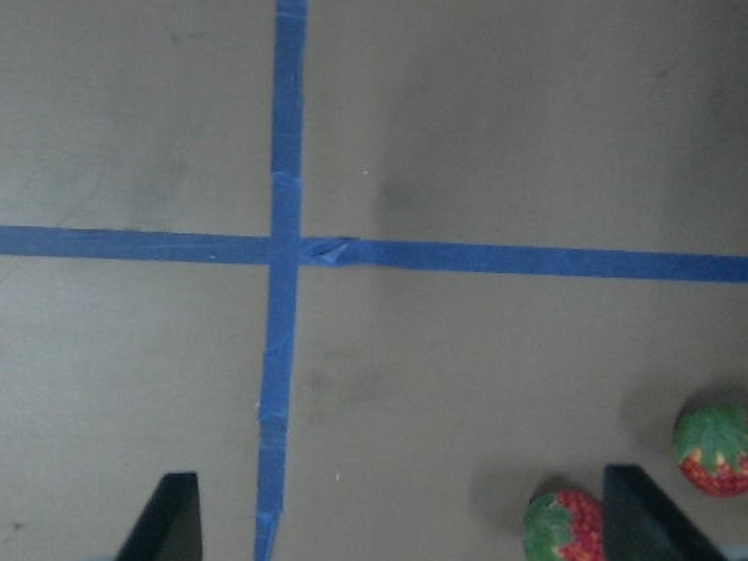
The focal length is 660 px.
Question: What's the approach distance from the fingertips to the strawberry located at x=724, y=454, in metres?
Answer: 0.063 m from the fingertips.

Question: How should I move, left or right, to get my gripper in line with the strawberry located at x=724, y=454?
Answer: Right.

